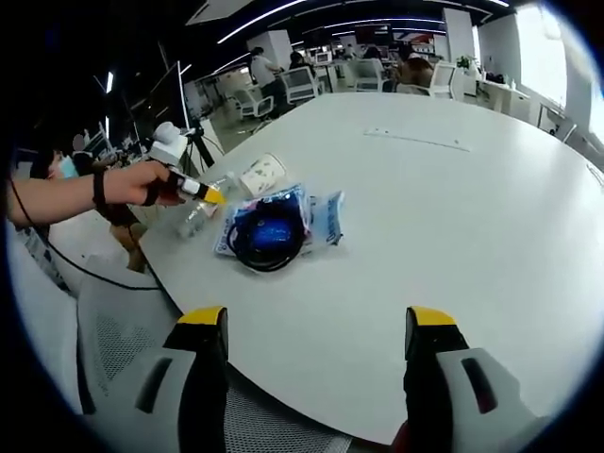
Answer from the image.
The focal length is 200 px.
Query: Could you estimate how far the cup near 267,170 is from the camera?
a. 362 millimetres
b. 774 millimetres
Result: a
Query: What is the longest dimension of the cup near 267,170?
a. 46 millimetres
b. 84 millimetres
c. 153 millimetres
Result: b
